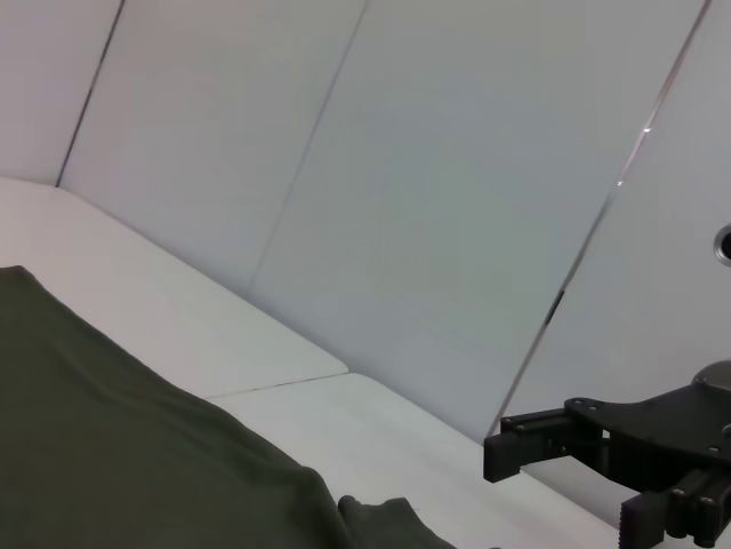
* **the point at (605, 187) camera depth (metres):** 0.781
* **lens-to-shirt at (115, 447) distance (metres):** 0.475
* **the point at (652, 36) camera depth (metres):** 0.765
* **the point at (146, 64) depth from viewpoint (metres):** 1.050
